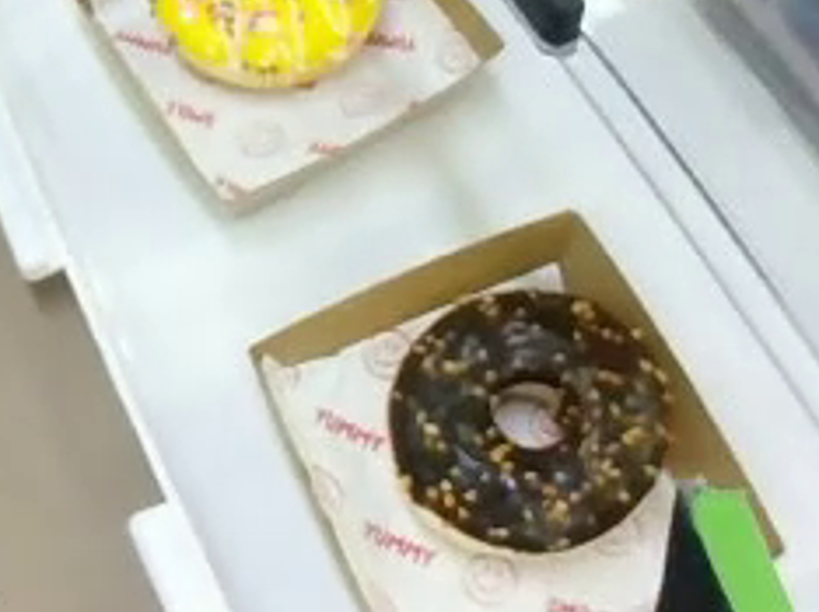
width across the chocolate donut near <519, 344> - 0.09 metres.
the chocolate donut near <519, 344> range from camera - 0.41 metres.
